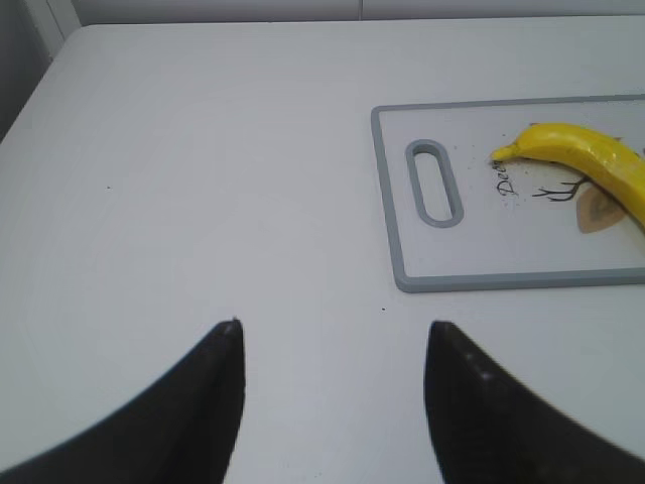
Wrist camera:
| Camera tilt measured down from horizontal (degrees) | 53 deg |
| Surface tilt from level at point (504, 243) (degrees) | 0 deg |
